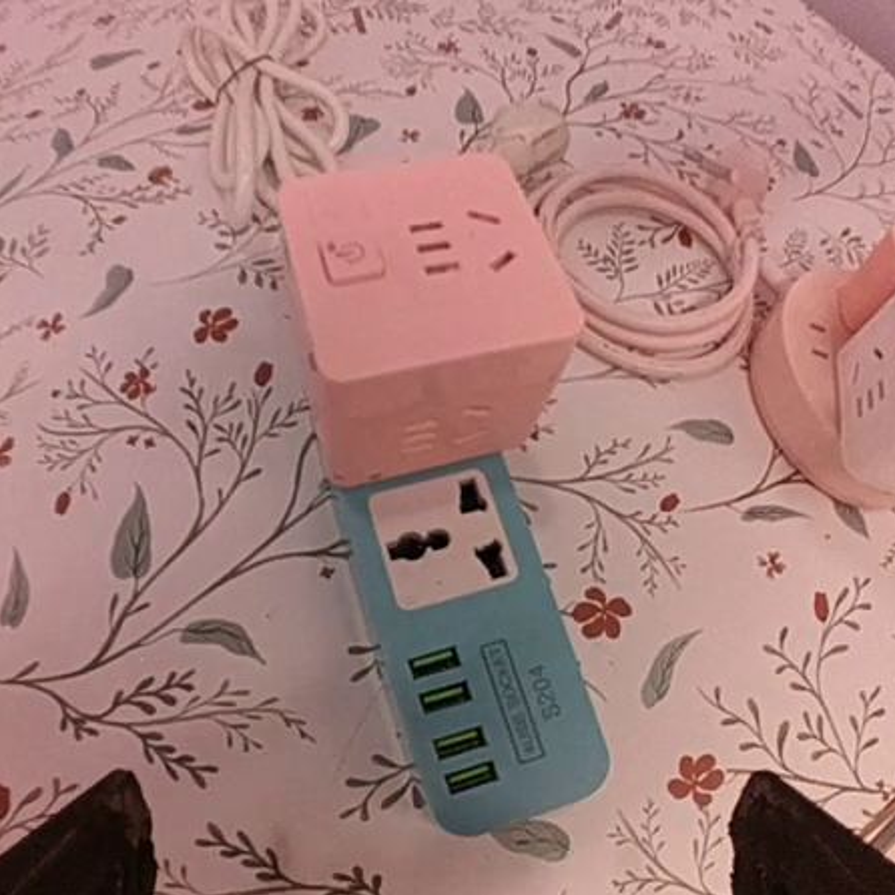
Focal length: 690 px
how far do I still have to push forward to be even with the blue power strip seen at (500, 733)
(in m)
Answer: 0.059m
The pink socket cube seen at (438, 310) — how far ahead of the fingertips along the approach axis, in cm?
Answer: 8.0cm
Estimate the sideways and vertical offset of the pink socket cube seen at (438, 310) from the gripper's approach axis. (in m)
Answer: left by 0.001m; up by 0.058m
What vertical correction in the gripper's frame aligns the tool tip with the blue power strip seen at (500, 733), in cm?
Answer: down by 4.2cm
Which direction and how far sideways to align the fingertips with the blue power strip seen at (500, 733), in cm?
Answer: right by 1.5cm
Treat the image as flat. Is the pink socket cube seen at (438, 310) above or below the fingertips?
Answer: above
